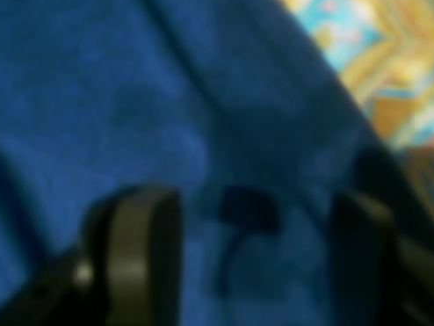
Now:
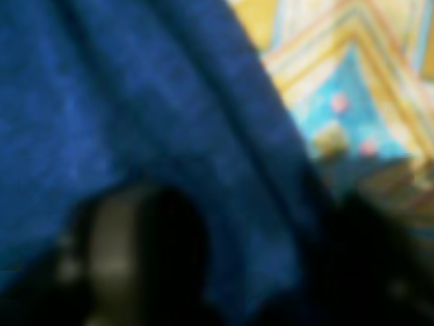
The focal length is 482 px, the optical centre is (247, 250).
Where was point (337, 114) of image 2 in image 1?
[329, 14]
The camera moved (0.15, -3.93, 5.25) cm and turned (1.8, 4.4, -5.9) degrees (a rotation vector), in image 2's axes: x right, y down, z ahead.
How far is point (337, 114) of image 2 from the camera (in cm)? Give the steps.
Same point in image 1: (329, 14)
Lens distortion: small
With the camera's turn undone = (329, 14) rotated by (-1.8, -4.4, 5.9) degrees = (313, 43)
Shift in y = 43 - 114 = -71 px
Pixels from centre = 43 - 250 = -207 px
Depth = (focal length * move down - pixels from centre * move ahead) / shift = (482 * (-3.93) - (-207) * 5.25) / (-71) = (-1894.26 - (-1086.75)) / (-71) = -807.51 / (-71) = 11.4 cm
